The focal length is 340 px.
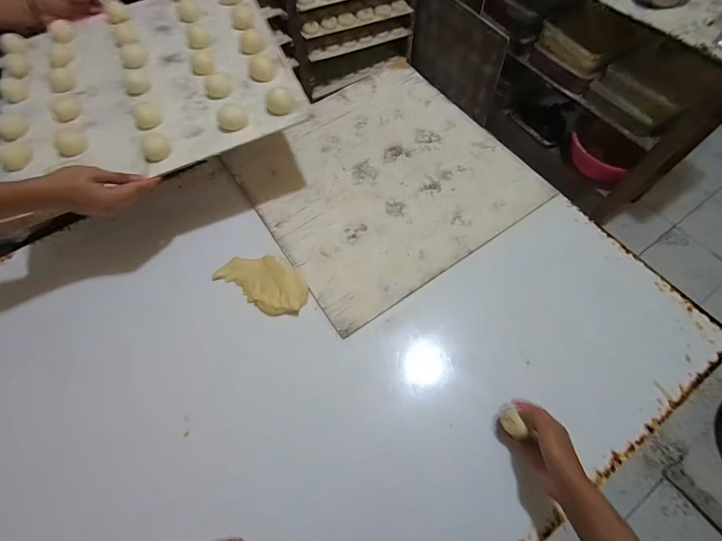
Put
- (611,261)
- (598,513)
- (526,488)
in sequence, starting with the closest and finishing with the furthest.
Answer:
(598,513) → (526,488) → (611,261)

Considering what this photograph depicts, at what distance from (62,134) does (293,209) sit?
16.80 inches

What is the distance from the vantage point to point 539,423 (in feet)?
1.55

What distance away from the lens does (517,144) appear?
5.443 feet

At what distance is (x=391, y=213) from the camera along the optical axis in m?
0.74

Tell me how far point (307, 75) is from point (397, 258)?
1.25 metres

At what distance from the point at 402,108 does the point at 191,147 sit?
537mm

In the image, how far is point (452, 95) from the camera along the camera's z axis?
5.656ft

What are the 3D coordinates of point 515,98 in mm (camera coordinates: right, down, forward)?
(711, -791, 1552)

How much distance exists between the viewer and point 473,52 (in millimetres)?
1494

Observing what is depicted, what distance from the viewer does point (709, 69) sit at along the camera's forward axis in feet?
3.07

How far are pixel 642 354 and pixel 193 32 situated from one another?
3.503 ft

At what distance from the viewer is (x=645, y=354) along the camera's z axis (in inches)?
23.41

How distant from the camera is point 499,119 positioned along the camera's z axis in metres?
1.65

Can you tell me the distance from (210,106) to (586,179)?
4.947 ft

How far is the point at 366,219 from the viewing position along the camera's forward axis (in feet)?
2.40

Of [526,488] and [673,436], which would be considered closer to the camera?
[526,488]

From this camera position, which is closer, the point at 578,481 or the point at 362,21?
the point at 578,481

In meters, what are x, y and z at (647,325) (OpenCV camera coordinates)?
(0.528, 0.102, 0.618)

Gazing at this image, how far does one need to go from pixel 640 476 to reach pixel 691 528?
18.5 cm

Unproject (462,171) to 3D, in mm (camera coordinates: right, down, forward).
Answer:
(234, -230, 778)

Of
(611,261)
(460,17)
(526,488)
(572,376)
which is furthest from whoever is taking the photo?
(460,17)

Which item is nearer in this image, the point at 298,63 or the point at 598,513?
the point at 598,513
